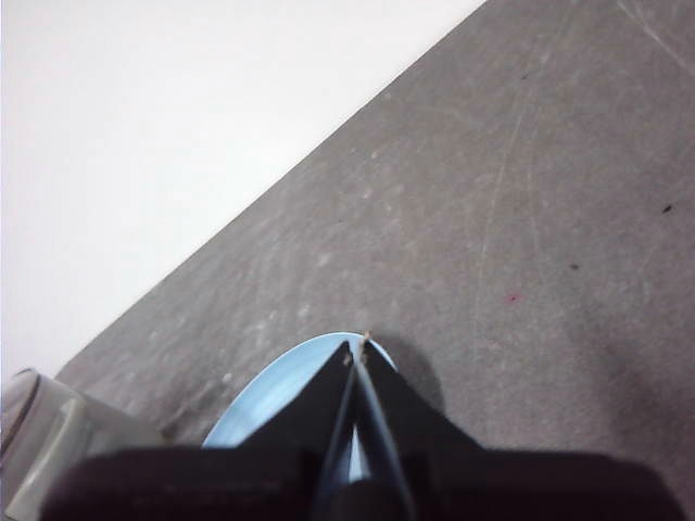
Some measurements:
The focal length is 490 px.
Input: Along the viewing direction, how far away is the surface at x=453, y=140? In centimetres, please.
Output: 46.0 cm.
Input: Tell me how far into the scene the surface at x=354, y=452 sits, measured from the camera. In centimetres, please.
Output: 22.7 cm.
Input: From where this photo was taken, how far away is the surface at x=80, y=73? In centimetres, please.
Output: 70.6 cm.
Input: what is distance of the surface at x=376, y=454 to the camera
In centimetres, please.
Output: 9.3 cm.
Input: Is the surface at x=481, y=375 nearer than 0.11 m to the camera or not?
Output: No.
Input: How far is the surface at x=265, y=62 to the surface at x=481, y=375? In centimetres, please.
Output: 59.4 cm.
